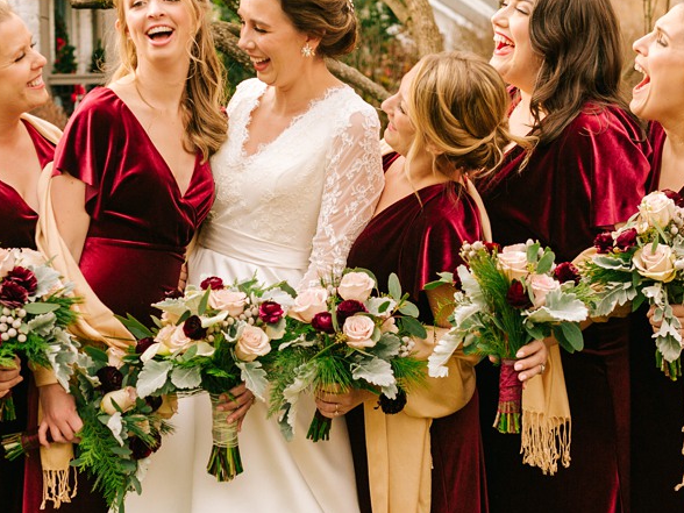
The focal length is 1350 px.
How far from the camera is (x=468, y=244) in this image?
413 cm

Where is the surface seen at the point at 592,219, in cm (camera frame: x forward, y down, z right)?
(445, -12, 79)

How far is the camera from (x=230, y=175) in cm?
437

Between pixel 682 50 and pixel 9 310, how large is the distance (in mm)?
2253

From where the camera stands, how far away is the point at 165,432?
410cm

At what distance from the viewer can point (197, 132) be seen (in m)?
4.39

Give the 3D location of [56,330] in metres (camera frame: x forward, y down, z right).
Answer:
(3.89, 0.22, -0.83)

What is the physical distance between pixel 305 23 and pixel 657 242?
4.24ft

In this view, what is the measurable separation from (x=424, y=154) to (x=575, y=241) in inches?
22.9

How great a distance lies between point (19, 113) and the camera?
4.42m

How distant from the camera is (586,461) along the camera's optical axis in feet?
14.9

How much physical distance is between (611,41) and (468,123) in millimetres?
750

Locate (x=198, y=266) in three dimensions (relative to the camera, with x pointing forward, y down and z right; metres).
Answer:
(4.39, 0.03, -0.47)

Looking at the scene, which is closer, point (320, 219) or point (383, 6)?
point (320, 219)

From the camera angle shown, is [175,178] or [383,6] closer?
[175,178]

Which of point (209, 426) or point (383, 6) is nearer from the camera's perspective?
point (209, 426)

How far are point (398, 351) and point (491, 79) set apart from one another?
3.05 feet

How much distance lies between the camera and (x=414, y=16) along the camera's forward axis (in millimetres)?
8525

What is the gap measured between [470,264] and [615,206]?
61 cm

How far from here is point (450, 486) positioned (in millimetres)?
4442

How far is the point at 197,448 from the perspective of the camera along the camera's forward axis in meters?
4.23
